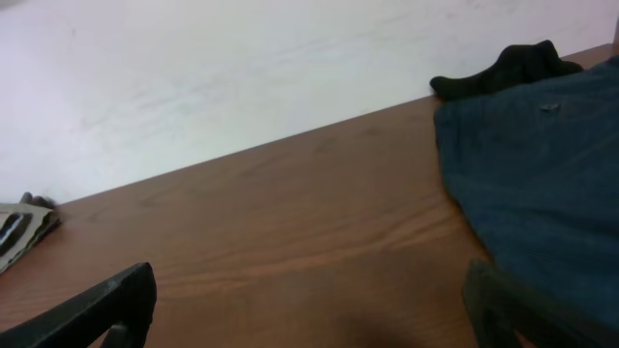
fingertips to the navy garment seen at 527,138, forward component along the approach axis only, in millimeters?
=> Around 227 millimeters forward.
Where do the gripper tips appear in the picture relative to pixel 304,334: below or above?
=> In the picture, the gripper tips are above pixel 304,334.
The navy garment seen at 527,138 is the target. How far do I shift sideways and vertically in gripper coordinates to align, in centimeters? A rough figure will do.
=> Go 22 centimeters right and 3 centimeters down.
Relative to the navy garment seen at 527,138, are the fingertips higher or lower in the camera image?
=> The fingertips are lower in the camera image.
